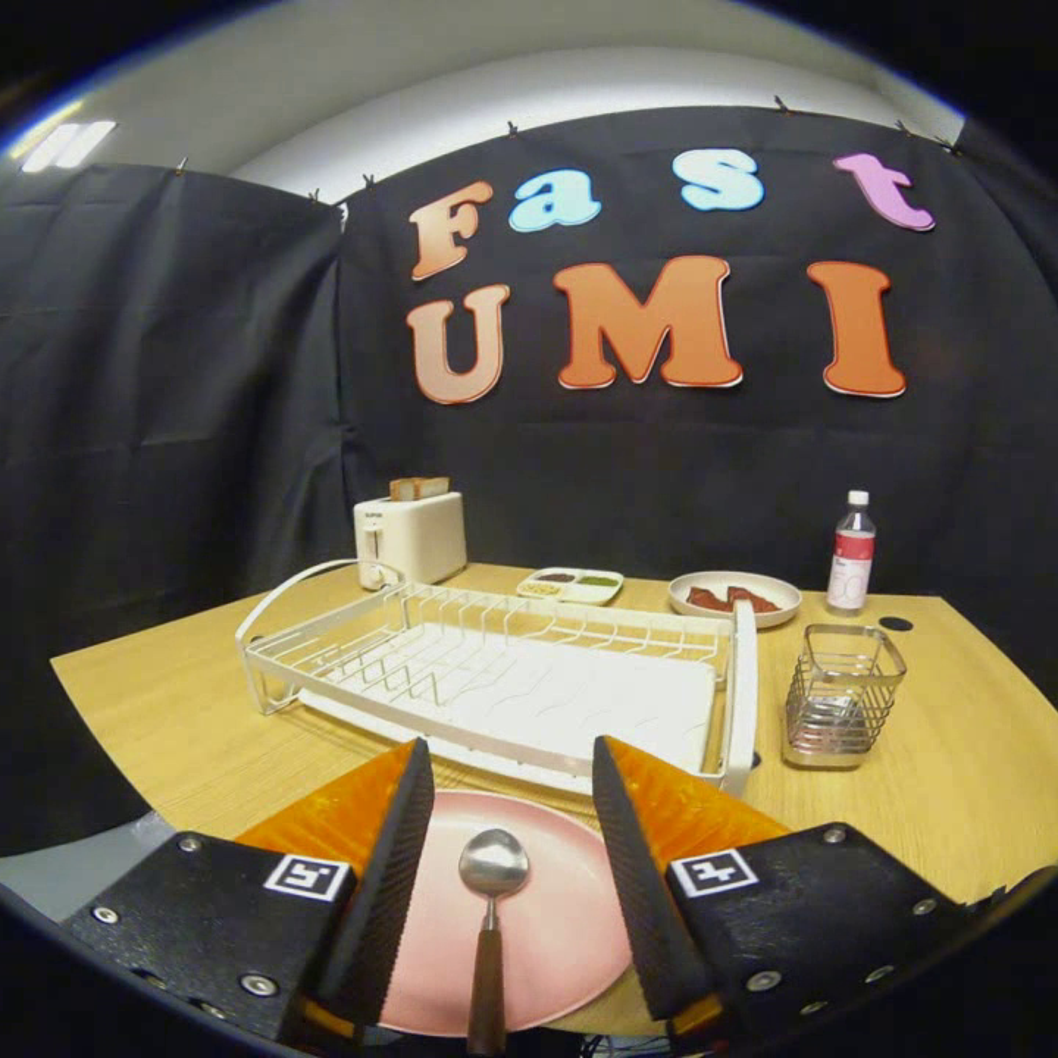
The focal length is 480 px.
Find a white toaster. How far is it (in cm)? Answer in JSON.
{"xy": [410, 537], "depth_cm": 67.3}
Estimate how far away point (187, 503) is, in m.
0.855
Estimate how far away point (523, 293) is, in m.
0.831
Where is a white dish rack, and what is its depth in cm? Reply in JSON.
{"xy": [495, 685], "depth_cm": 40.1}
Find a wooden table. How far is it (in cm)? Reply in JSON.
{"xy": [187, 707], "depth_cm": 34.5}
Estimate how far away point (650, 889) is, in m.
0.064
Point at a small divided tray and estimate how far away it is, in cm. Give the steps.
Pixel: (569, 584)
Endpoints: (524, 580), (620, 590)
Apparent size = √((620 - 524)² + (590 - 580)²) = 97 px
Actual size ≈ 14.3 cm
Distance = focal length × actual size / apparent size = 480 × 14.3 / 97 = 70.8 cm
